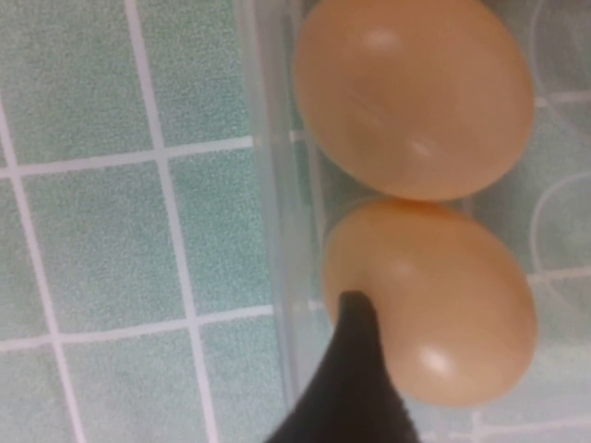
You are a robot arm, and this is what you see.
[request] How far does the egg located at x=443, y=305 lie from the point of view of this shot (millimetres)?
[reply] Roughly 118 millimetres.
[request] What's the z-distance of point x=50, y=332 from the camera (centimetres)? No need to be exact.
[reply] Roughly 16 centimetres.
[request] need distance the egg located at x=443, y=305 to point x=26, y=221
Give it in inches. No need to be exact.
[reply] Roughly 4 inches.
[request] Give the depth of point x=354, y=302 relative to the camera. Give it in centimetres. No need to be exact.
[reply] Roughly 11 centimetres.
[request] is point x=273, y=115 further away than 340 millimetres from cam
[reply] No.
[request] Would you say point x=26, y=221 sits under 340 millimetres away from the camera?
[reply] Yes.
